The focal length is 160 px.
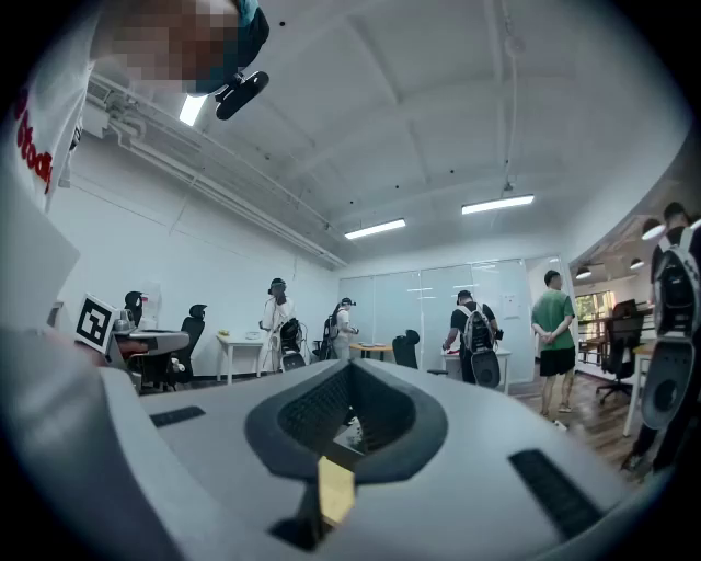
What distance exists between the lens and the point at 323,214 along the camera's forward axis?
3.675m

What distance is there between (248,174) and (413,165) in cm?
282.7

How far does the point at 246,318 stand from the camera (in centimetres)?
250.1

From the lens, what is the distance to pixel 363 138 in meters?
2.029

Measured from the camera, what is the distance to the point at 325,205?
3.519m

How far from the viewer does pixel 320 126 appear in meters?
1.855

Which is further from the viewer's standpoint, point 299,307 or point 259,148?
point 299,307

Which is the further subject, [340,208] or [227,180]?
[340,208]

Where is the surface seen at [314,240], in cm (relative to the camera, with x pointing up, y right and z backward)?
(91.8, -89.2, -391.0)

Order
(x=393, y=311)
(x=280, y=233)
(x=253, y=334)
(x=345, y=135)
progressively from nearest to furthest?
(x=345, y=135), (x=253, y=334), (x=280, y=233), (x=393, y=311)

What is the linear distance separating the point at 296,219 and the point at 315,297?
1.868m

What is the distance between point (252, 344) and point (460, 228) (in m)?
4.370

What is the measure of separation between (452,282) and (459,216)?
1.491 meters

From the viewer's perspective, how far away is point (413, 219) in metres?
3.483

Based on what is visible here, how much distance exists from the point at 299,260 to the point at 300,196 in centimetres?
138.8

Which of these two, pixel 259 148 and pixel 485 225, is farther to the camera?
pixel 485 225

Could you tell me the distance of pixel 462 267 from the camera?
2896 mm

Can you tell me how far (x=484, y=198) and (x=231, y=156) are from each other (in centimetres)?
457.5

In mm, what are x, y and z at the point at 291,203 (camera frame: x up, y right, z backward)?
(1429, -1136, -2888)

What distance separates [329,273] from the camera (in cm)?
439.7

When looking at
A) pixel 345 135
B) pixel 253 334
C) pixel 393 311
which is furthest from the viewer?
pixel 393 311

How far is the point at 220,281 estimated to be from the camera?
7.245ft

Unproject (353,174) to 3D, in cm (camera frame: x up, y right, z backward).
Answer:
(187.2, 3.1, -270.0)
